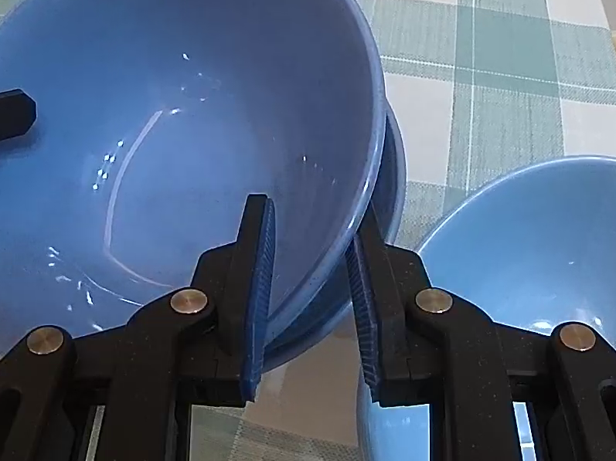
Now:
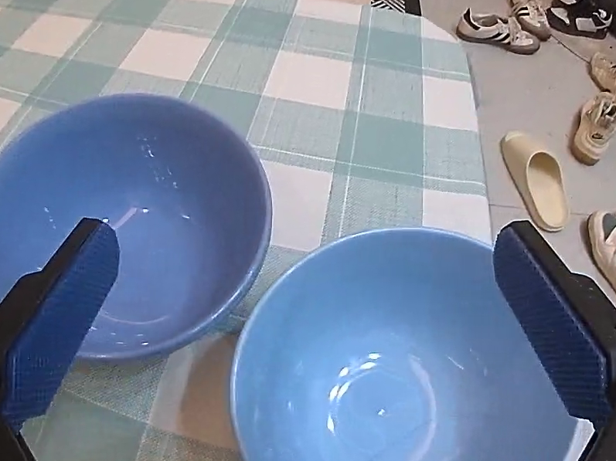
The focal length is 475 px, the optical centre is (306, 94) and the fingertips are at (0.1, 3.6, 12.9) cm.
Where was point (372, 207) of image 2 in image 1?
[503, 124]
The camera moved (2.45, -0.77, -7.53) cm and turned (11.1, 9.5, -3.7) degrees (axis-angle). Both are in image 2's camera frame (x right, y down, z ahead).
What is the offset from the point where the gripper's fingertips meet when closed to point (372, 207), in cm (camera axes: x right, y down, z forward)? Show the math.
Same point in image 1: (503, 124)
Lens distortion: too large to triangulate
Depth by eye ≈ 38.3 cm
Right of the camera ≈ 5.5 cm
Down from the camera ≈ 9.3 cm
From the fingertips = (right, down, depth) - fingertips = (5.5, 9.3, 38.3) - (0.1, 3.6, 12.9) = (5.4, 5.7, 25.4) cm
Between the fingers? no
